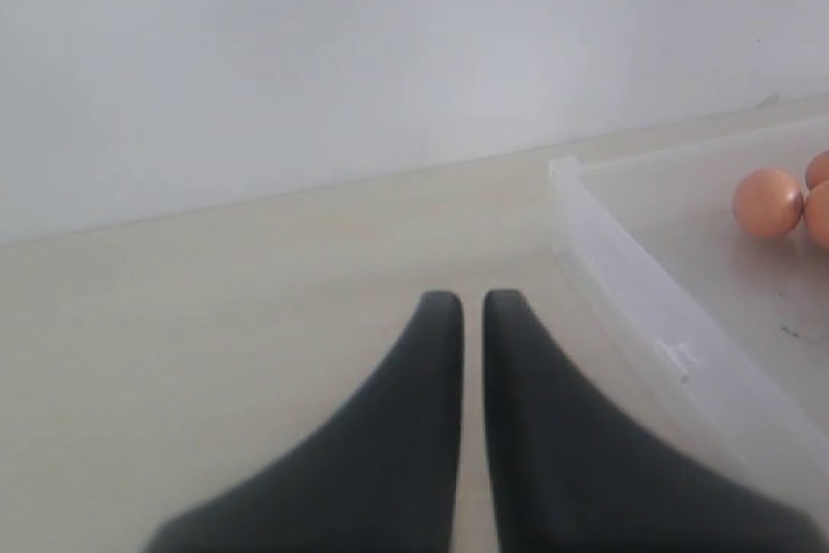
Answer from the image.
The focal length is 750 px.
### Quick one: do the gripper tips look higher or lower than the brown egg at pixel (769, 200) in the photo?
lower

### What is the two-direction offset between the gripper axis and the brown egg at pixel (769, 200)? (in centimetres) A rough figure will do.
right 19 cm; down 12 cm

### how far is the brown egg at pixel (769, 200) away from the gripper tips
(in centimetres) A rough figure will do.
41 cm

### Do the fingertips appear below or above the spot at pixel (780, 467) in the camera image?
above

